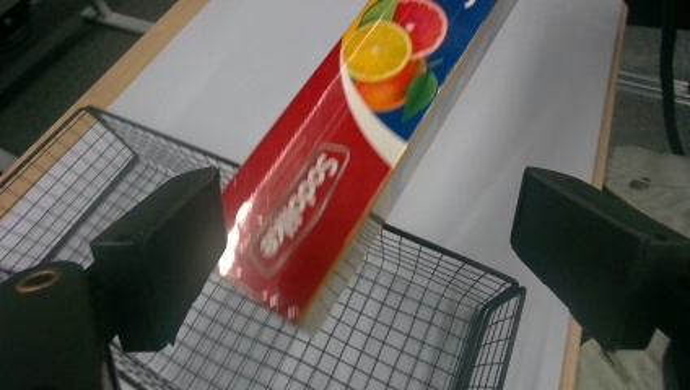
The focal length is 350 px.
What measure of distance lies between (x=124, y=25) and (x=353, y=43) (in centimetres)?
188.2

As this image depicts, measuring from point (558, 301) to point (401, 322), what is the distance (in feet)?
0.39

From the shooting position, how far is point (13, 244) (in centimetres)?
33.3

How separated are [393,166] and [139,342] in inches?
3.64

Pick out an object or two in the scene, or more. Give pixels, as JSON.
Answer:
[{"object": "wire basket", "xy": [423, 324]}]

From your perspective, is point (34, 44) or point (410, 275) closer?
point (410, 275)

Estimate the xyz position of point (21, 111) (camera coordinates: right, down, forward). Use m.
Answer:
(-1.275, -0.332, 1.384)

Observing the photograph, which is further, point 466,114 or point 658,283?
point 466,114

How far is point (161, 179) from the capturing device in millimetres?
352

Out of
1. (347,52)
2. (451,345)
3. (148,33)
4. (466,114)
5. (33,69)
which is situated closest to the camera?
(347,52)

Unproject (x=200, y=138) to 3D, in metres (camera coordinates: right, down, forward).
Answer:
(-0.153, -0.060, 0.373)

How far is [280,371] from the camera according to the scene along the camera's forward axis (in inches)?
10.21

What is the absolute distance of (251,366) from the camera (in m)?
0.26

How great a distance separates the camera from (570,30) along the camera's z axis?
1.338 feet

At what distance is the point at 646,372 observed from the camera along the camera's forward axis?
27.3 centimetres

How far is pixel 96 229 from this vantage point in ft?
1.08

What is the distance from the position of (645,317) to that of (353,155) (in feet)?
0.31

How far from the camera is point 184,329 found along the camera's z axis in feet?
0.92
